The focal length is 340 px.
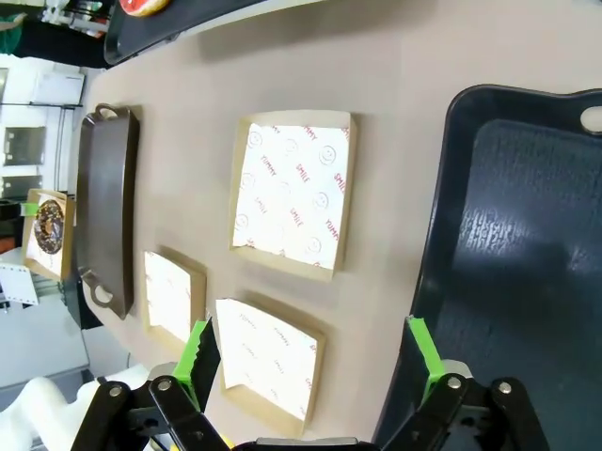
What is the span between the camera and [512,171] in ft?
0.708

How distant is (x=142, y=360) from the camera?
1.940 ft

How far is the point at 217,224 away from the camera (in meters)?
0.411

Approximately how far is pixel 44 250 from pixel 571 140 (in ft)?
2.288

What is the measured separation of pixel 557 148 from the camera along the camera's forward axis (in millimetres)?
193

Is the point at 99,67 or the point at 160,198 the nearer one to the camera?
the point at 160,198

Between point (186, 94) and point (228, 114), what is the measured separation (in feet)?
0.332

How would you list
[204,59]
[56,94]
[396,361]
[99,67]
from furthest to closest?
[56,94]
[99,67]
[204,59]
[396,361]

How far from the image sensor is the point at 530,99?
0.607ft

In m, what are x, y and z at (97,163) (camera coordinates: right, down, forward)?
(-0.440, -0.150, 0.633)

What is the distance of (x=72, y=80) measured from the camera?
2.974 meters

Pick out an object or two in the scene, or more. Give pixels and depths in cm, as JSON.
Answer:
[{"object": "black tray", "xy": [527, 244], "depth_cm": 21.3}]

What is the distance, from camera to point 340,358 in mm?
322

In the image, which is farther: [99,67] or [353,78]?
[99,67]

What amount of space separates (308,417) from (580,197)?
344 mm

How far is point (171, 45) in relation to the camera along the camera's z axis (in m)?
0.453

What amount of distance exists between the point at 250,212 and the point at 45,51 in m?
2.480

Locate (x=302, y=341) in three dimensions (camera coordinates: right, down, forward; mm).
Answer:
(1, 112, 343)
